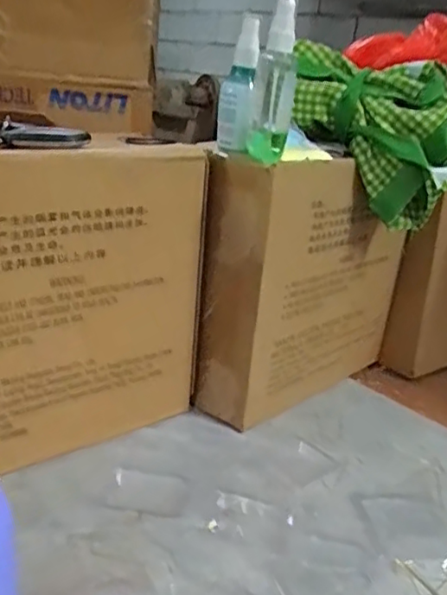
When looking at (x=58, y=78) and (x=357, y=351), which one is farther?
(x=357, y=351)

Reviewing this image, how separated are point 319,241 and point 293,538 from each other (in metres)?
0.287

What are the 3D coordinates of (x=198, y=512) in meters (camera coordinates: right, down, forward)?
(-0.021, 0.179, 0.515)

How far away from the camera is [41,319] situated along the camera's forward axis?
522 mm

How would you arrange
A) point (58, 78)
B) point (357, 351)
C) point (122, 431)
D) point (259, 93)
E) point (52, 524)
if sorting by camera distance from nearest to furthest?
point (52, 524)
point (259, 93)
point (122, 431)
point (58, 78)
point (357, 351)

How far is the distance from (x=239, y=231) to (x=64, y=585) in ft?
1.071

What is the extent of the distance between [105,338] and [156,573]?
0.695 ft

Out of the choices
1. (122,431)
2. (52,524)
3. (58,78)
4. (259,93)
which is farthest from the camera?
(58,78)

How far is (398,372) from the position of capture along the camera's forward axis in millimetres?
813

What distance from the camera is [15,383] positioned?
524 millimetres

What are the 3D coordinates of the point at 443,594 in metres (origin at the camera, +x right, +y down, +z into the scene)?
(0.164, 0.221, 0.460)

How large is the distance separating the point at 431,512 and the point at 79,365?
1.114 feet

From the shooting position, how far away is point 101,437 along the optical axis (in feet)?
1.968

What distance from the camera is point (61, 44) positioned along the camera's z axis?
699 mm

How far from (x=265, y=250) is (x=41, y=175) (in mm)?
207

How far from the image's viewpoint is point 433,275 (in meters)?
0.763

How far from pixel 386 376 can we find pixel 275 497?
332 millimetres

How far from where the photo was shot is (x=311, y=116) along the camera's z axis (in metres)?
0.653

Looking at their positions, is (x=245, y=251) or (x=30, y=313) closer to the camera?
(x=30, y=313)

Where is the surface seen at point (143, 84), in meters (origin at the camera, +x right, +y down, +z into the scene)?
(-0.094, -0.253, 0.734)

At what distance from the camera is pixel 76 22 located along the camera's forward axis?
68.5 centimetres

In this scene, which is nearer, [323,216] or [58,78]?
[323,216]

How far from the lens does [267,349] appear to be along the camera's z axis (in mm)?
619
